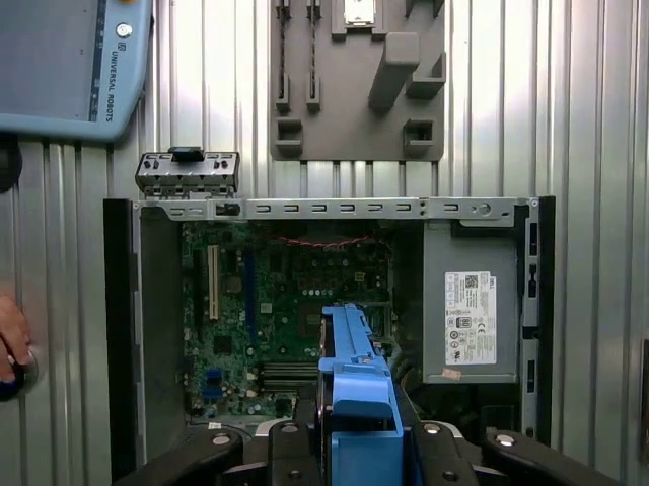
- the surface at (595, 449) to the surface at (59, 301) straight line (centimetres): 70
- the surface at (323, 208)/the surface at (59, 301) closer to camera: surface at (323, 208)
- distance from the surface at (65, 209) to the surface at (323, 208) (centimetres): 37
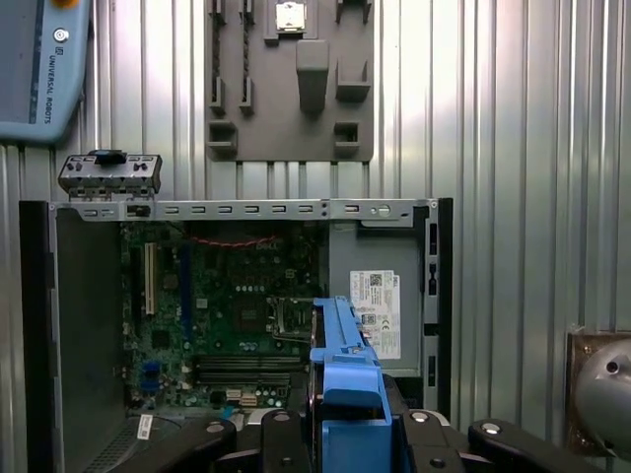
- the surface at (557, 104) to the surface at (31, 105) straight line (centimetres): 65
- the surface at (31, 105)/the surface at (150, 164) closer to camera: surface at (150, 164)
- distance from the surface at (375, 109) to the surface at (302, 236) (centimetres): 18
